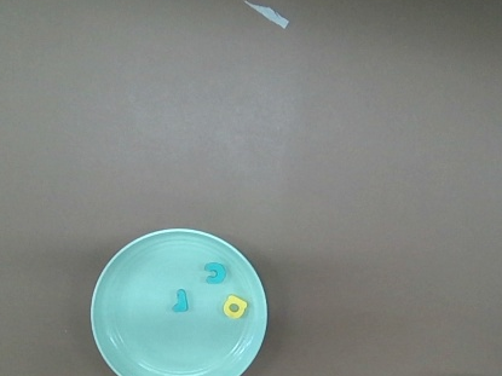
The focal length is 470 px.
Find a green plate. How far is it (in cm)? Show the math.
Pixel: (172, 342)
Edges: (91, 313), (266, 313)
Span in the image = 266 - 91 = 175 px
True span ≈ 19.6 cm
Depth = focal length × true span / span in the image = 470 × 19.6 / 175 = 52.6 cm
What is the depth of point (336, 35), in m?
0.526
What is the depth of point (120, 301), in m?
0.538
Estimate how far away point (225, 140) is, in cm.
53.2
